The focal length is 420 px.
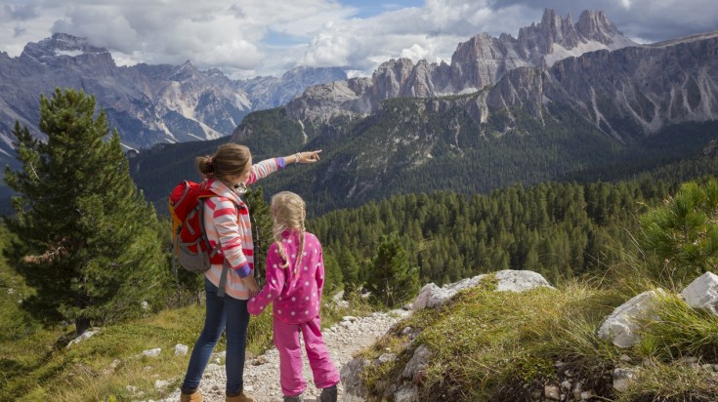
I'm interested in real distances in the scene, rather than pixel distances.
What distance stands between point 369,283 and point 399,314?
854 inches

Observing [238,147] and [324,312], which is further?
[324,312]

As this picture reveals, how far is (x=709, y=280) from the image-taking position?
3.63 metres

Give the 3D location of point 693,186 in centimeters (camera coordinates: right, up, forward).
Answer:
(379, 16, 482)

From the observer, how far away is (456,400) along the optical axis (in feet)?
14.1

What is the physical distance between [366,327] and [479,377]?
22.8ft

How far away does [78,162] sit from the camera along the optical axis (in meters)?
16.6

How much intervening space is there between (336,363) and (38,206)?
14681mm

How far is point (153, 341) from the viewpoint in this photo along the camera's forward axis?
38.0 ft

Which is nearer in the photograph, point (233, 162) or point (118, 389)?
point (233, 162)

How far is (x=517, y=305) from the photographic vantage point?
5605mm

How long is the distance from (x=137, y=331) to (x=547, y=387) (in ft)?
41.1

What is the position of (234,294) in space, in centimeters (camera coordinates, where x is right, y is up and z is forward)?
(-150, -113, 514)

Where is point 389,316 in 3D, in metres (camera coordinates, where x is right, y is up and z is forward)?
(0.85, -3.23, 11.85)

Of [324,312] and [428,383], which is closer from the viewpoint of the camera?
[428,383]

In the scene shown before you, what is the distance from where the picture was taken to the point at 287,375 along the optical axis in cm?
543

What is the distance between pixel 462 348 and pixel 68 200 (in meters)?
17.6

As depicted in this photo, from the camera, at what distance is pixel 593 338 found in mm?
3820

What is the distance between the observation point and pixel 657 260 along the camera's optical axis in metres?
5.01

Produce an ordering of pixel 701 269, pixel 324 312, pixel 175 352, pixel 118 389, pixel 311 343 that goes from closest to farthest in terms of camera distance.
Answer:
pixel 701 269 < pixel 311 343 < pixel 118 389 < pixel 175 352 < pixel 324 312

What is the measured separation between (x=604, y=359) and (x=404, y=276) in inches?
1197

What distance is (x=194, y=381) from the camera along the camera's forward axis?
5770 mm

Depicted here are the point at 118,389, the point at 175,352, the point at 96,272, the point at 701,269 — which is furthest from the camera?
the point at 96,272
